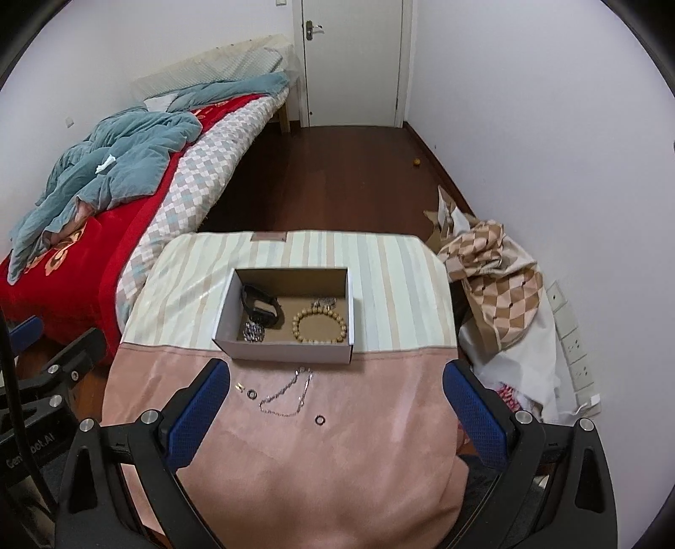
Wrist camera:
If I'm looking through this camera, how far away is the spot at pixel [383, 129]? 200.3 cm
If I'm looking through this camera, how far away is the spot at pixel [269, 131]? 200.8 cm
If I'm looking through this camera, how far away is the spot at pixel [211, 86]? 135.5 cm
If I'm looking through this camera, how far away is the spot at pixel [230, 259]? 46.6 cm
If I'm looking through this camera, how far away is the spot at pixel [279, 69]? 143.2 cm
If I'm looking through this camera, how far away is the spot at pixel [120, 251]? 42.6 cm
